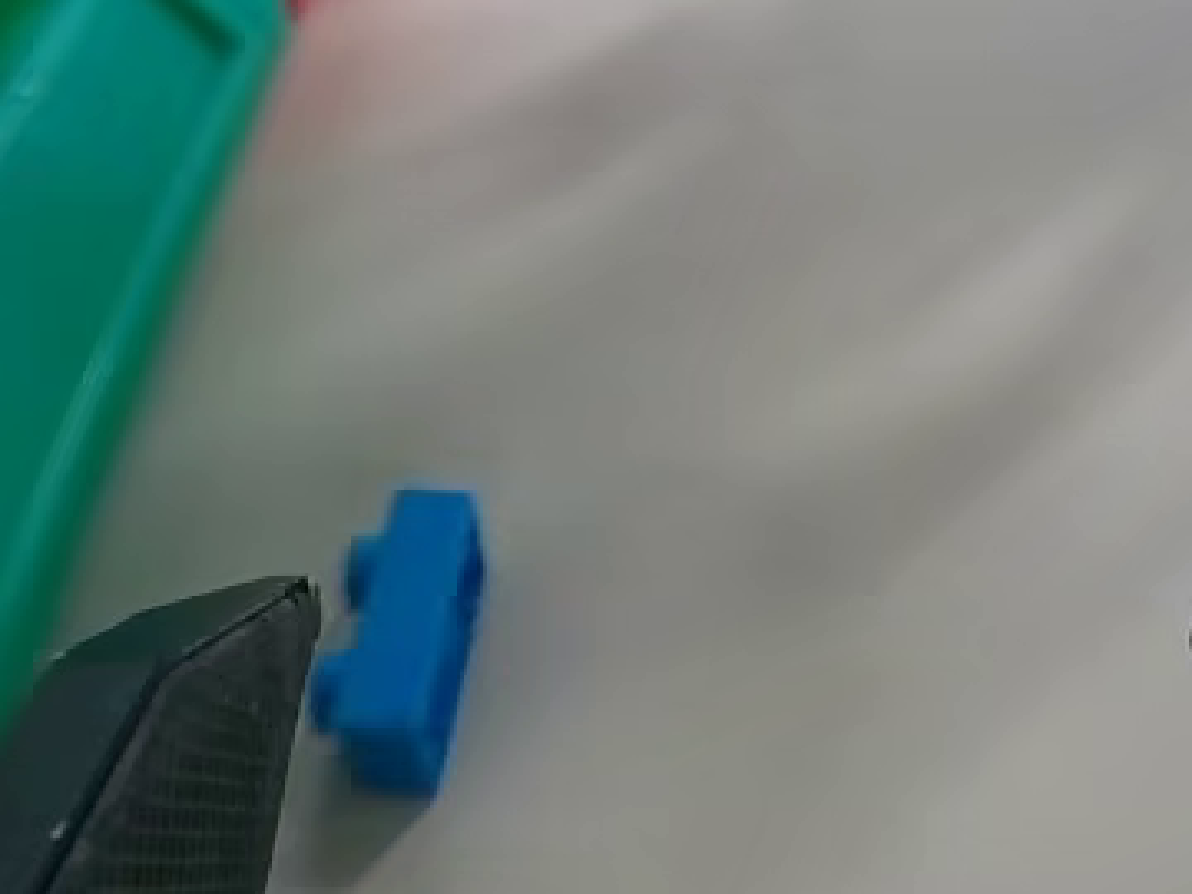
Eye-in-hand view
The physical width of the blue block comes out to 1.5cm.
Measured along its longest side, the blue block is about 3.7cm.
